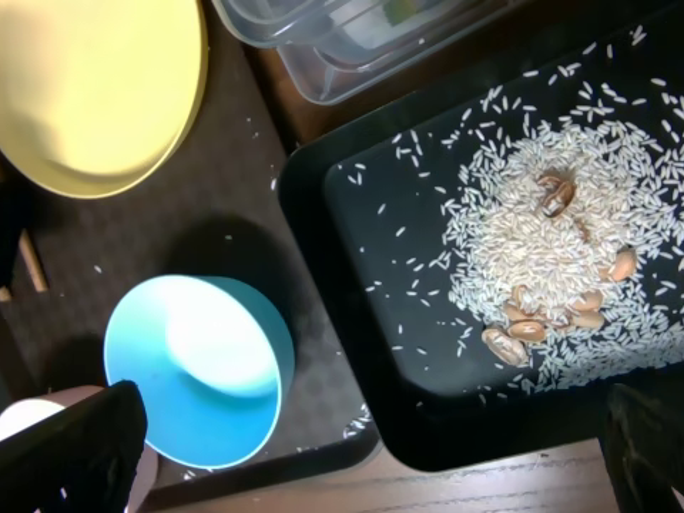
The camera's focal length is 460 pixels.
Please give distance of the spot at pixel (526, 359) from the black tray at (385, 241). (in centimetres)

10.5 centimetres

What is the distance between the camera and the blue bowl at (200, 371) (centimetres)?

32.8 centimetres

How much distance lies between the blue bowl at (200, 371) and the spot at pixel (365, 421), point to point (centimetres)?

12.1 centimetres

Find which of the spot at pixel (91, 146) and the black tray at (385, 241) lies farther from the camera.

the spot at pixel (91, 146)

Length of the straight line joining the spot at pixel (91, 146) and the spot at pixel (151, 23) (centimetres)?

9.3 centimetres

